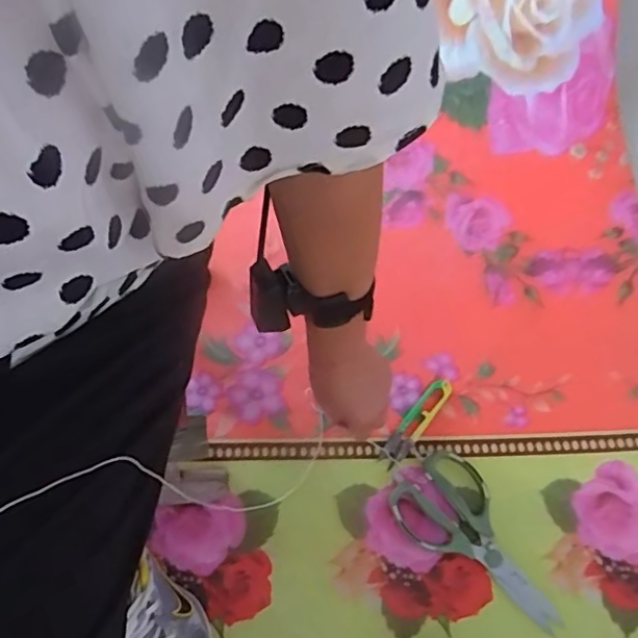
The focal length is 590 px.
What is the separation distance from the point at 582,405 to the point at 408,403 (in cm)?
20.1

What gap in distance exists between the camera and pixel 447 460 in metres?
0.652

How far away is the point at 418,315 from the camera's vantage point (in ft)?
2.437

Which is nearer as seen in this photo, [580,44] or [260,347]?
[260,347]

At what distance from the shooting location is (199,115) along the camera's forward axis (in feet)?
0.824

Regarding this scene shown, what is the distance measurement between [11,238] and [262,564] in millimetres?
489

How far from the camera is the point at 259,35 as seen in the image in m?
0.242

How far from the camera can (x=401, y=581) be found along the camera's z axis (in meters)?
0.604

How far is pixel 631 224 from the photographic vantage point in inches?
31.48

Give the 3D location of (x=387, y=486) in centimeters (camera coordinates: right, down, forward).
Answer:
(7.4, 18.6, 63.9)

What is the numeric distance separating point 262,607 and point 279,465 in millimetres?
147

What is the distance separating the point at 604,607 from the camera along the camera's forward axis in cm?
61.0

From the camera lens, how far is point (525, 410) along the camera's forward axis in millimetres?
697

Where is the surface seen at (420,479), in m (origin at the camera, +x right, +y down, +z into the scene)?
(0.110, 0.178, 0.642)

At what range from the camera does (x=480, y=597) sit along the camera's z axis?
60.4cm

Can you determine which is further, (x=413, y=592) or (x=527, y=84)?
(x=527, y=84)

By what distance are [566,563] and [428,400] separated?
220mm

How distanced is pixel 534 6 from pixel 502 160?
0.775 ft

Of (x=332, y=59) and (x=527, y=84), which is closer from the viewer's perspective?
(x=332, y=59)

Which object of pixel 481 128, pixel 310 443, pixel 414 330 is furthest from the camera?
pixel 481 128

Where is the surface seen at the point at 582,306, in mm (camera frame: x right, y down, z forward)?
(320, -12, 749)

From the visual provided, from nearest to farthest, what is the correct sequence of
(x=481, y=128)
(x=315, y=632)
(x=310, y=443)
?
(x=315, y=632) < (x=310, y=443) < (x=481, y=128)

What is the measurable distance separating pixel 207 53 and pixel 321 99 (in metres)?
0.055
